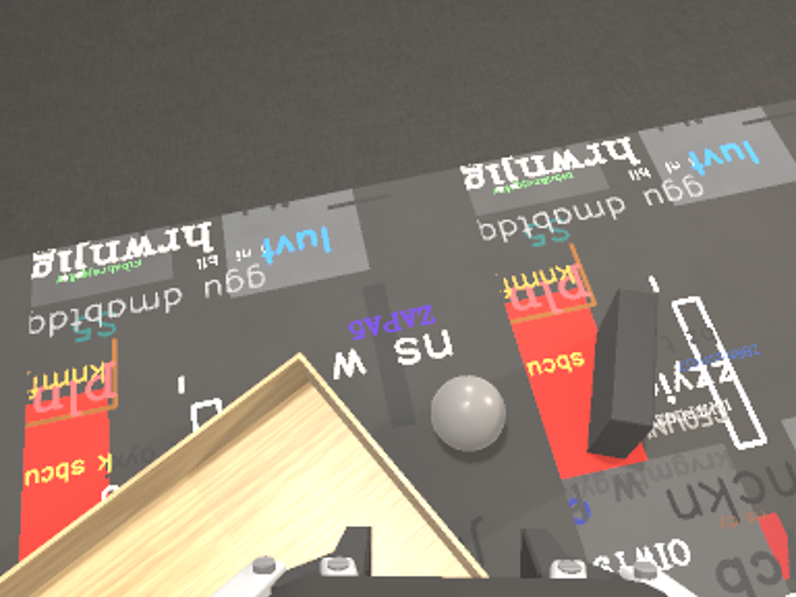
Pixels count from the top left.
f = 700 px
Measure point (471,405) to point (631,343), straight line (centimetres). 8.5 cm
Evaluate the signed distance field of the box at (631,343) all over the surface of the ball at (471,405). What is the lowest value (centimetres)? 4.7 cm
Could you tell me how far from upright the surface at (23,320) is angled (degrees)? 90 degrees
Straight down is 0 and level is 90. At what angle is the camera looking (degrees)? 28 degrees
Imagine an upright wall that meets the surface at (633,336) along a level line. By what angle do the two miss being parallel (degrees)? 90 degrees
